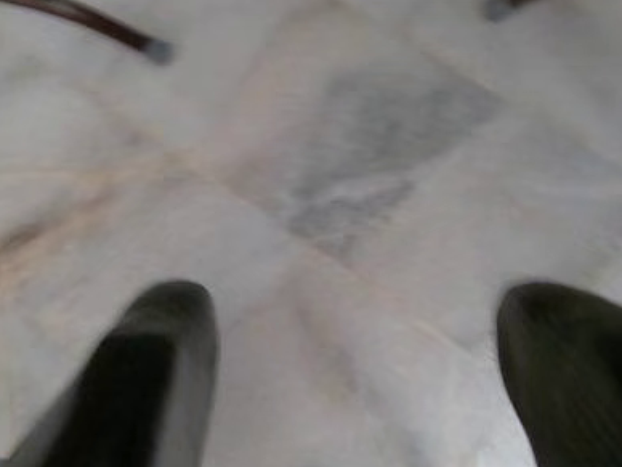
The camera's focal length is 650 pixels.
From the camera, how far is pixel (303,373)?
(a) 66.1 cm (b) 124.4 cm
(a)
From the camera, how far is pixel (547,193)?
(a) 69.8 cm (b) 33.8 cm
(a)
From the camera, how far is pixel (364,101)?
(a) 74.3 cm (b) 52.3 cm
(a)
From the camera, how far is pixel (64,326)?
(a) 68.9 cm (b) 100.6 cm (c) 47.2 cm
(a)
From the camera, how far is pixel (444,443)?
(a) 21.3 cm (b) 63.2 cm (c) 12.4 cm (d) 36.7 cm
(b)
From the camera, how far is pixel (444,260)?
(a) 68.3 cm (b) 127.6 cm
(a)
